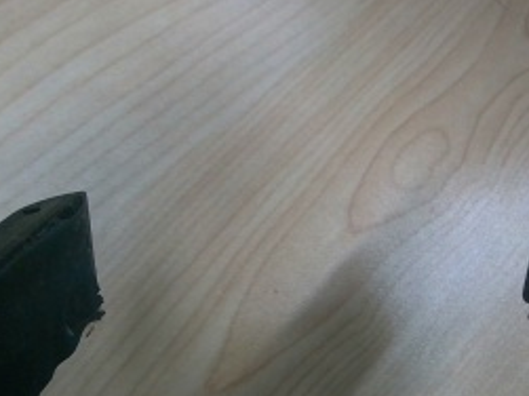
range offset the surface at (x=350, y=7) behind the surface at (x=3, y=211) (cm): 3.3
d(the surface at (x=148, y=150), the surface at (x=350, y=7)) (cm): 8.2
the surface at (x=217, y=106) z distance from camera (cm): 13.5
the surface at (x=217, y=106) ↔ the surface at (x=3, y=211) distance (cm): 6.4
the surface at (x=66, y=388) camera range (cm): 10.8
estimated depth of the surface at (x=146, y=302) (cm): 11.7
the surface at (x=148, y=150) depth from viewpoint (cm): 12.8
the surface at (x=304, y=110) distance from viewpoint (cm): 13.8
